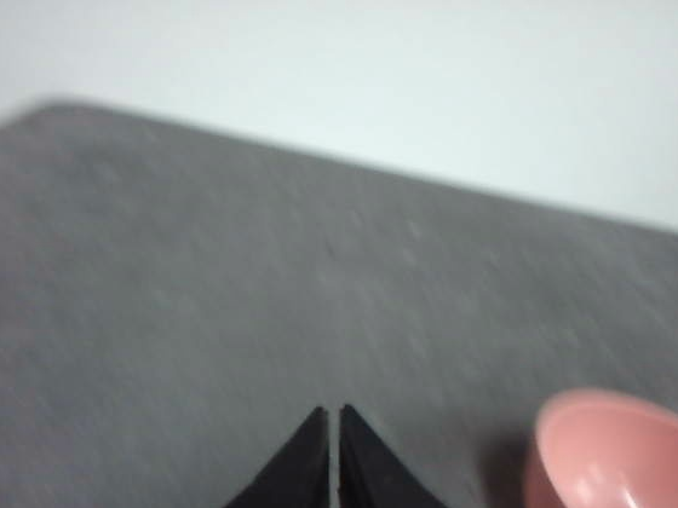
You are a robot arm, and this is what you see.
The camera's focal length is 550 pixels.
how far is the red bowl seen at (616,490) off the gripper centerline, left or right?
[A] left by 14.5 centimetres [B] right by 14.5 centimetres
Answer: B
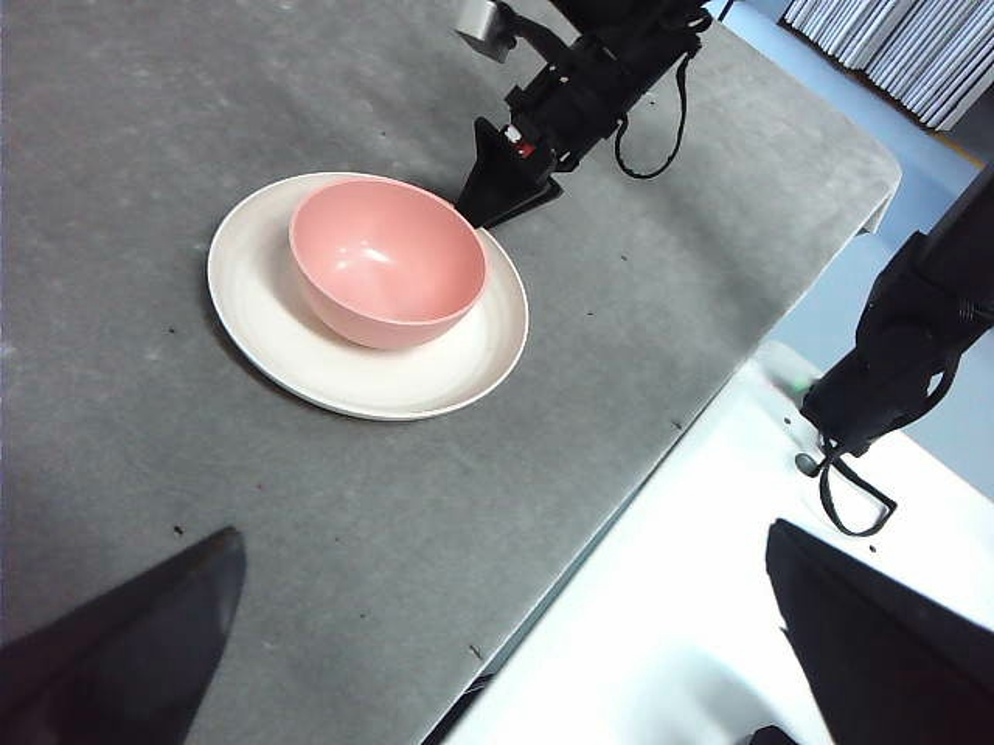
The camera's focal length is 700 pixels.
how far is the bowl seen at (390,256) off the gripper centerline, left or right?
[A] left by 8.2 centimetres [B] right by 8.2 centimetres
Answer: A
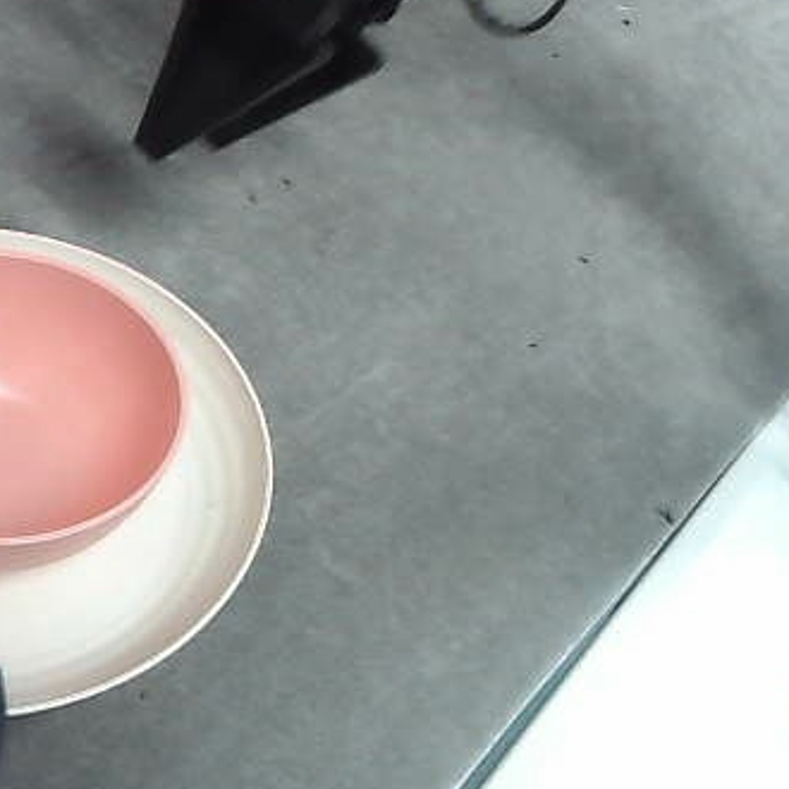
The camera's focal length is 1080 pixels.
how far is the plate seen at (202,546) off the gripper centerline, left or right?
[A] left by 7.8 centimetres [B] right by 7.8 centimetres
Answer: A
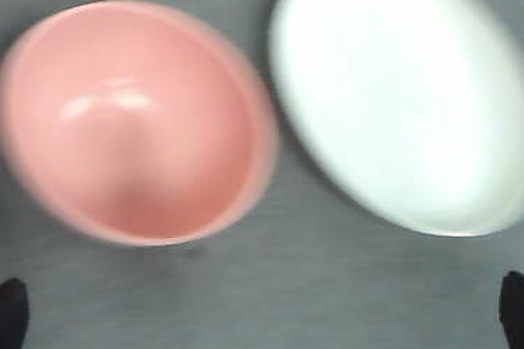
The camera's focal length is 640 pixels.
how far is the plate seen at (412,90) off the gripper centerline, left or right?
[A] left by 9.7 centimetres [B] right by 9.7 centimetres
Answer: B
